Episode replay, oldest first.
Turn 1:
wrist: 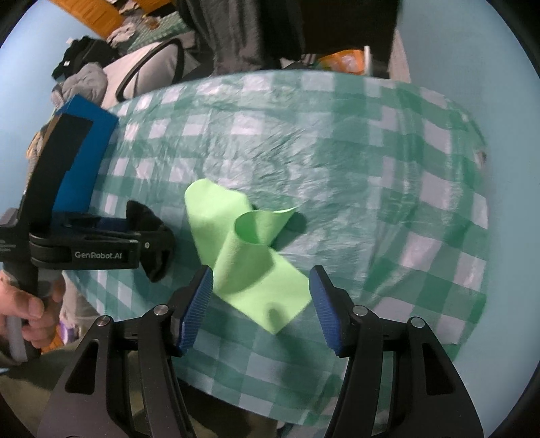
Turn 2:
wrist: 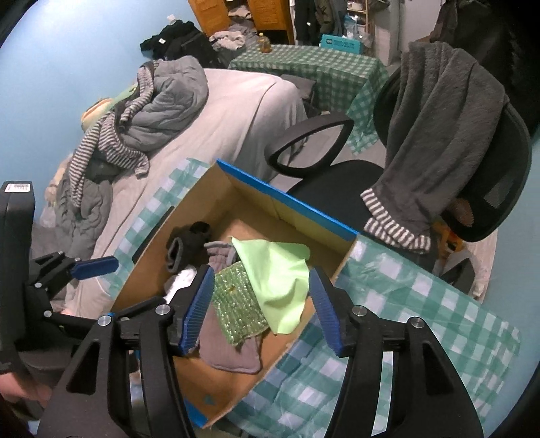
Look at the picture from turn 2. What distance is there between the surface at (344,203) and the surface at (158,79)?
About 1114 millimeters.

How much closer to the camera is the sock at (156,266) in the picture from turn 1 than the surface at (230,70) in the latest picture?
950 millimeters.

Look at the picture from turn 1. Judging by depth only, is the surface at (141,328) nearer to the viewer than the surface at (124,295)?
Yes.

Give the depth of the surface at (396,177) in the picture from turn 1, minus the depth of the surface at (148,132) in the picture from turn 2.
-705 millimeters.

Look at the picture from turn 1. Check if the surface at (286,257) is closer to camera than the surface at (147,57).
Yes.

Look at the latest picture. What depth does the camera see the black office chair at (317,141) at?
About 1287 millimeters.

